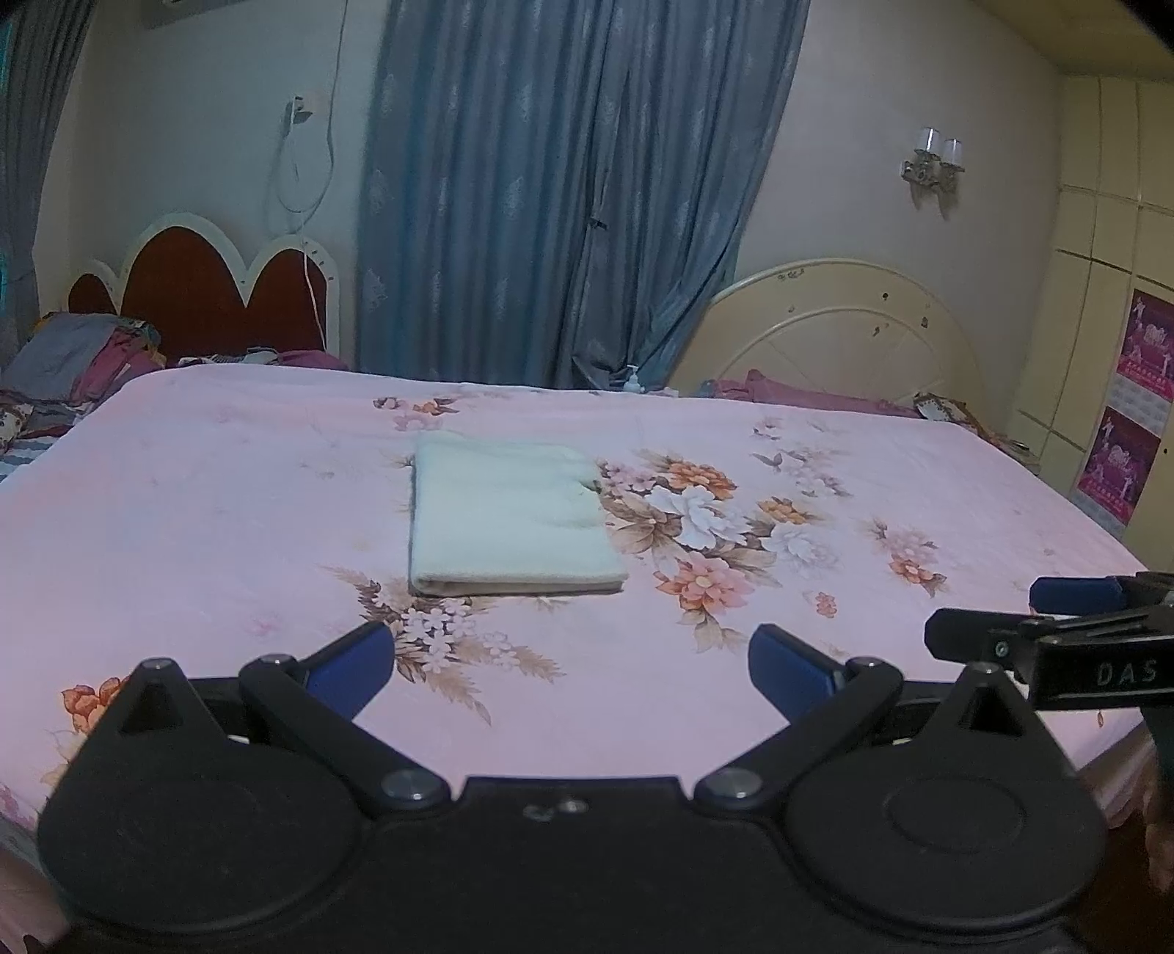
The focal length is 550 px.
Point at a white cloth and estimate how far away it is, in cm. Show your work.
Position in the image: (503, 518)
Opposite edges: (413, 513), (604, 513)
Size in the image = 604 − 413 = 191 px
Physical size ≈ 18.1 cm
Depth = focal length × physical size / size in the image = 550 × 18.1 / 191 = 52.1 cm
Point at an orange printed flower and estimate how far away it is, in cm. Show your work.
Position in the image: (682, 475)
Opposite edges: (668, 472), (736, 487)
Size in the image = √((736 − 668)² + (487 − 472)²) = 70 px
Physical size ≈ 9.1 cm
Depth = focal length × physical size / size in the image = 550 × 9.1 / 70 = 71.5 cm
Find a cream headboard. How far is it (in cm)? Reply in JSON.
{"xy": [841, 326], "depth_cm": 197.8}
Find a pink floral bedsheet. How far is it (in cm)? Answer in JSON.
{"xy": [218, 518], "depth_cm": 46.6}
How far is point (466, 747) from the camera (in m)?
0.307
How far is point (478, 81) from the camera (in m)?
1.422
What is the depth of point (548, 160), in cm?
159.6
